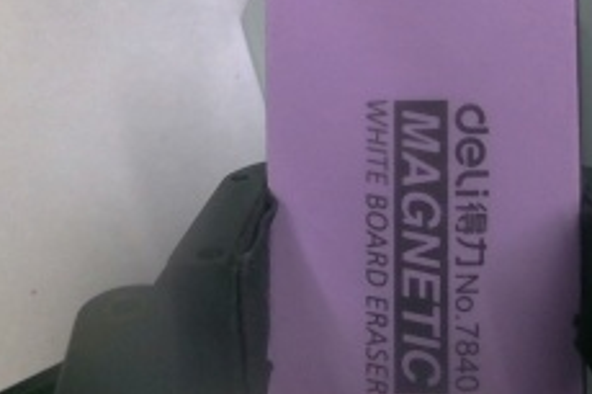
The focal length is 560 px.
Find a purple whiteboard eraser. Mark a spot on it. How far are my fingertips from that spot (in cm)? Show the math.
Where the fingertips would meet: pixel (411, 202), depth ≈ 11.2 cm
Purple whiteboard eraser: pixel (425, 382), depth ≈ 7.7 cm
Ahead = object depth - fingertip depth = 7.7 - 11.2 = -3.5 cm
Right of the fingertips ≈ -0.1 cm
Down from the fingertips ≈ 2.3 cm
Straight-line distance = √(ahead² + right² + down²) = √((-3.5)² + (-0.1)² + 2.3²) = 4.2 cm
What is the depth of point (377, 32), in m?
0.081
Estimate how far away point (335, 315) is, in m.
0.078
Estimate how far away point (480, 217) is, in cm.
7.7
